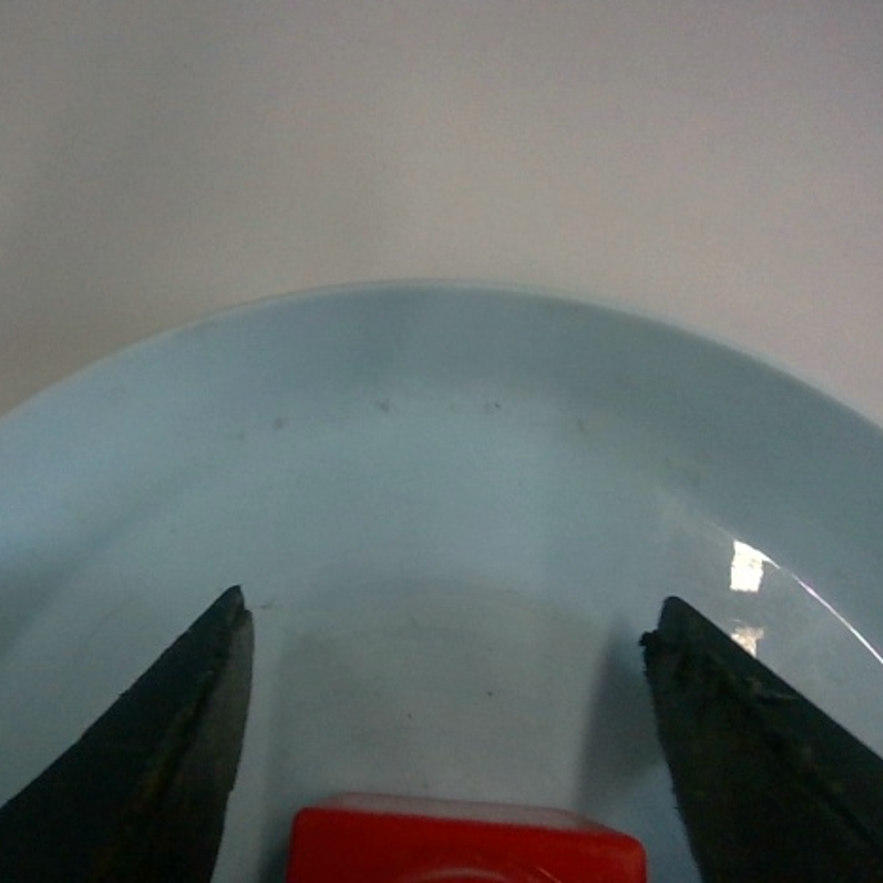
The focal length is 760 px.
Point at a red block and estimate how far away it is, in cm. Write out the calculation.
Pixel: (465, 846)
Opposite edges: (292, 838), (633, 838)
Apparent size = 633 − 292 = 341 px
True size ≈ 4.2 cm
Distance = focal length × true size / apparent size = 760 × 4.2 / 341 = 9.4 cm
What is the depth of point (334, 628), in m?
0.107
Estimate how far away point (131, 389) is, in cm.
11.4
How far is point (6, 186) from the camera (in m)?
0.150
